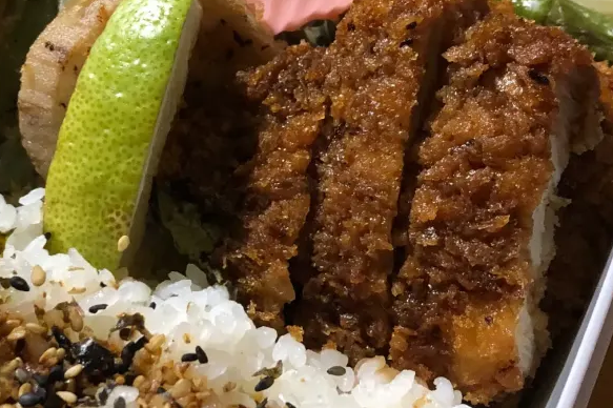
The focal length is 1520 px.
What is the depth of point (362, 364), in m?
0.272
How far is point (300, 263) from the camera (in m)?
0.284
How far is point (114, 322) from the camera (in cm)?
26.7
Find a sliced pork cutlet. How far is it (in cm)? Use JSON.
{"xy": [491, 204], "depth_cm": 27.1}
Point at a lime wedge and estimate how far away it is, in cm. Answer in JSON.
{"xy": [120, 123], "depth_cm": 27.6}
